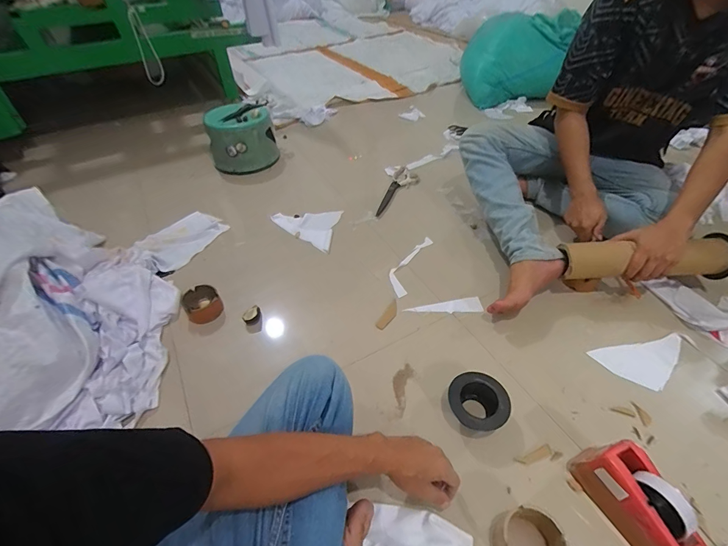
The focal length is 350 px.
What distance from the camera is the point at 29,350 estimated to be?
2.159ft

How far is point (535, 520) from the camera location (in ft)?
1.714

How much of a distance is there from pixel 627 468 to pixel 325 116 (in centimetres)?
171.2

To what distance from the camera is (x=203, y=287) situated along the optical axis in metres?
0.873

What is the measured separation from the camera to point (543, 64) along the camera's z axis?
5.769 ft

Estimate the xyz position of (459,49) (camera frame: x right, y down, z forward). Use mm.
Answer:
(665, -1558, 2466)

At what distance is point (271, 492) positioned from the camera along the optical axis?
421mm

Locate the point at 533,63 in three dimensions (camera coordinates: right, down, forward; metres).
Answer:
(0.845, -1.049, 1.766)

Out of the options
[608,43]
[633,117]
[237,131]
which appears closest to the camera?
[608,43]

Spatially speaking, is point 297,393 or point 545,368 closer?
point 297,393

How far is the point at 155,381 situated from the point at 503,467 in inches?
27.86

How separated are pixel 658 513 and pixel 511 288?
433 mm

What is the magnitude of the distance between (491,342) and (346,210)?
121.3 cm

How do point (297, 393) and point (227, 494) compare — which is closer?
point (227, 494)

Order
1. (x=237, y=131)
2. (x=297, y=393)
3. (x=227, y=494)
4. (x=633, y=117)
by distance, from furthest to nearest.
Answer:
(x=237, y=131)
(x=633, y=117)
(x=297, y=393)
(x=227, y=494)

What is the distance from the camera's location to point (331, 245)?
3.456 feet

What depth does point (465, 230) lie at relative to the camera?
1.081 metres

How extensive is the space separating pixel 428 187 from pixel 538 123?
0.417m

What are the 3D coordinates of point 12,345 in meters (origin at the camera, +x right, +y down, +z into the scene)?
(-0.645, 0.133, 0.649)

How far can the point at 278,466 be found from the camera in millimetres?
427

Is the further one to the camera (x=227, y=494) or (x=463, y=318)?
(x=463, y=318)

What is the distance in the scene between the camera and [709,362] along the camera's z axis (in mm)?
742

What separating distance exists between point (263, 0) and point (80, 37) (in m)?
0.990
